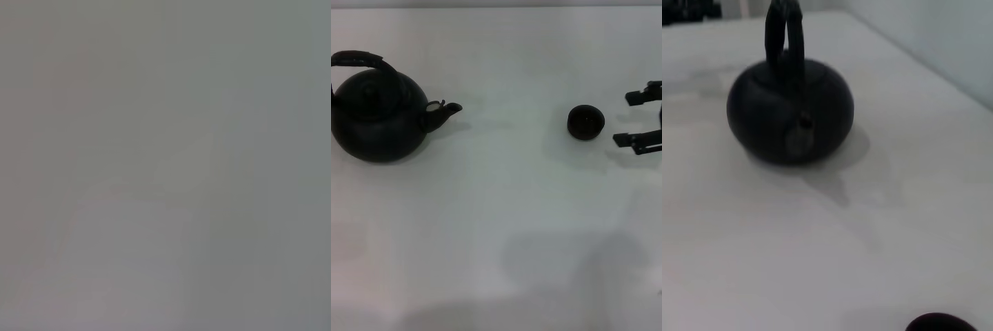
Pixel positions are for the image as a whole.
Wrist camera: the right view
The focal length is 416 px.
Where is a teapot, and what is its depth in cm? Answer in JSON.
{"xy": [790, 112], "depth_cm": 37.5}
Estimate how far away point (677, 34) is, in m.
0.728
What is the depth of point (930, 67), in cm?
61.6
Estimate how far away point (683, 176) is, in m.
0.412
